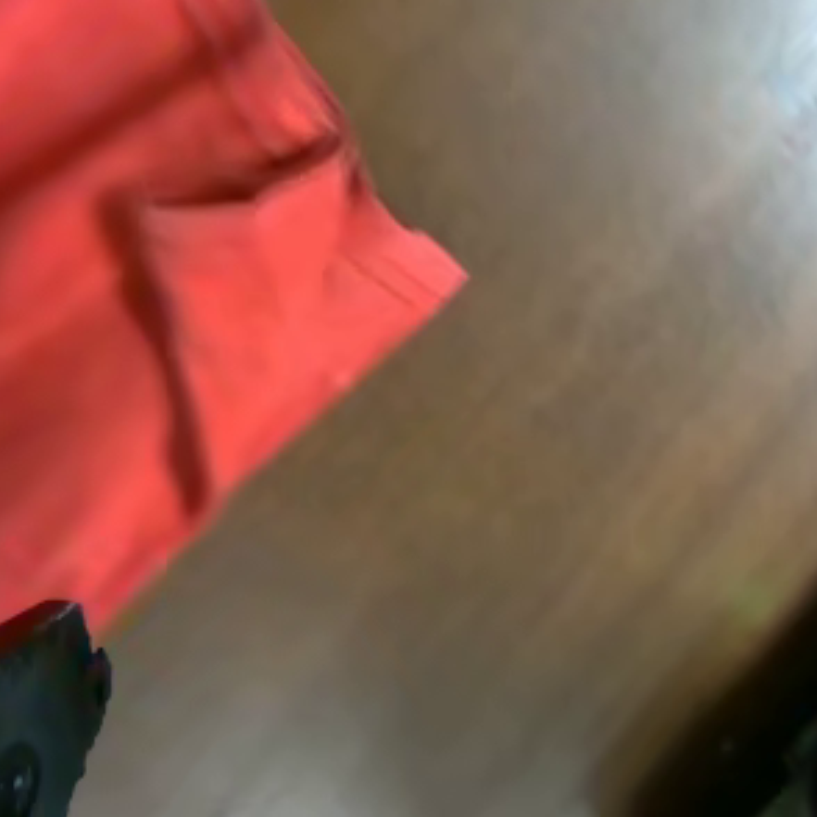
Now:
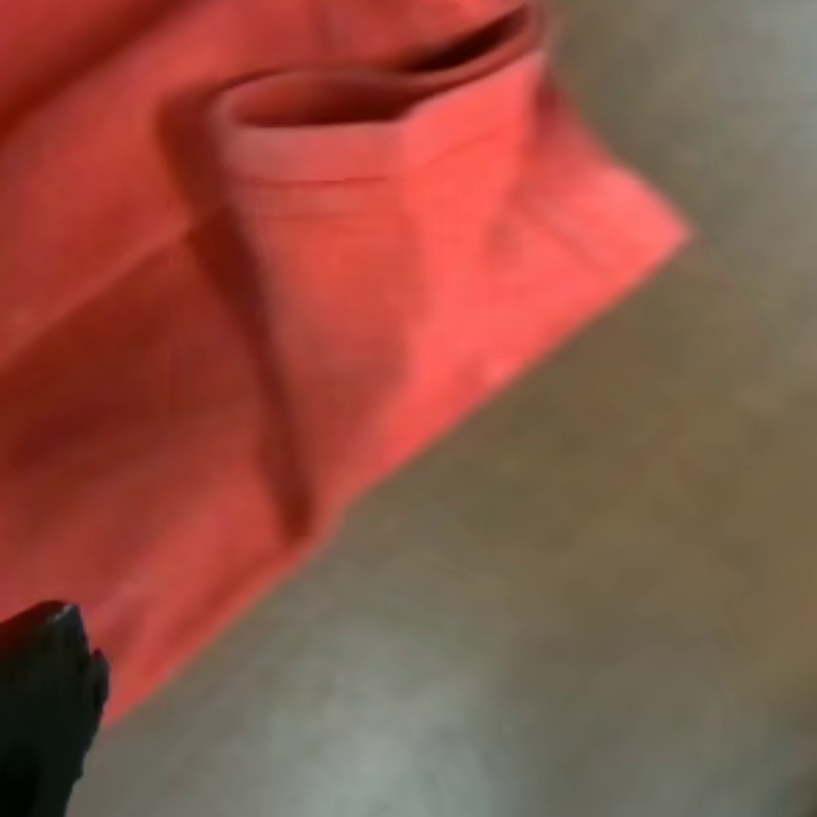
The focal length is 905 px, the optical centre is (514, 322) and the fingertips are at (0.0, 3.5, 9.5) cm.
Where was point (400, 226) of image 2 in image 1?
[261, 273]
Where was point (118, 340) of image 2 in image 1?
[65, 360]
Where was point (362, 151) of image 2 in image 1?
[232, 221]
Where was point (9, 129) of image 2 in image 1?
out of view
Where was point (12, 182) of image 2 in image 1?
out of view
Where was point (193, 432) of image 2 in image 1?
[118, 428]
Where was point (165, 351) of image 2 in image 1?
[98, 367]
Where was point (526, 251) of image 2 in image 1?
[352, 290]
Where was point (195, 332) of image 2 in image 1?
[120, 353]
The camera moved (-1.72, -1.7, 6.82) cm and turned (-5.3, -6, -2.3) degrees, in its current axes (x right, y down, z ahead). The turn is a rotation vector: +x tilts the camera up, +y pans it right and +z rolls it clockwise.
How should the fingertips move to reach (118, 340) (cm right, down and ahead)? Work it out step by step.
In image 1: (65, 360)
Lens distortion: small
With the camera's turn undone = (65, 360) rotated by (5.3, 6, 2.3) degrees = (178, 261)
Disparity in y = 261 - 340 = -79 px
Pixels from centre = 261 - 322 = -61 px
Depth = (focal length * move down - pixels from centre * move ahead) / disparity = (905 * (-1.7) - (-61) * 6.82) / (-79) = (-1538.5 - (-416.02)) / (-79) = -1122.48 / (-79) = 14.2 cm
Right of the camera = (x - centre x) * depth / focal length = (118 - 514) * 14.2 / 905 = -6.2 cm
Down from the camera = (y - centre y) * depth / focal length = (340 - 322) * 14.2 / 905 = 0.3 cm
Offset = (right, down, depth) - fingertips = (-6.2, 0.3, 14.2) - (0.0, 3.5, 9.5) = (-6.2, -3.2, 4.7) cm
Would the fingertips close on that exact spot? no
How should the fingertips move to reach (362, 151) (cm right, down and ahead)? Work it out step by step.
In image 1: (232, 221)
Lens distortion: small, but the parallax is too slight for a reliable depth
Estimated depth ~ 11.2 cm
Right of the camera = (x - centre x) * depth / focal length = (362 - 514) * 11.2 / 905 = -1.9 cm
Down from the camera = (y - centre y) * depth / focal length = (151 - 322) * 11.2 / 905 = -2.1 cm
Offset = (right, down, depth) - fingertips = (-1.9, -2.1, 11.2) - (0.0, 3.5, 9.5) = (-1.9, -5.6, 1.7) cm
Would the fingertips close on that exact spot? no
